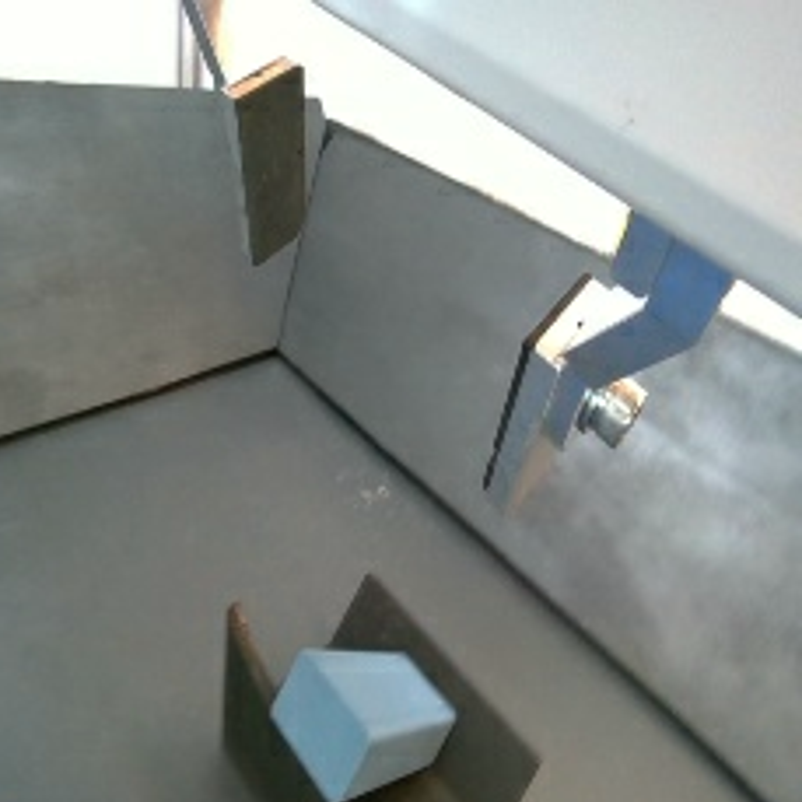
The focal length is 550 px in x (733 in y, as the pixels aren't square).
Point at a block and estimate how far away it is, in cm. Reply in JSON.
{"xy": [358, 723], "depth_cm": 20.6}
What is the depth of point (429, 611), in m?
0.372
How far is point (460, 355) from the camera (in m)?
0.471
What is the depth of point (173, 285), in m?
0.497
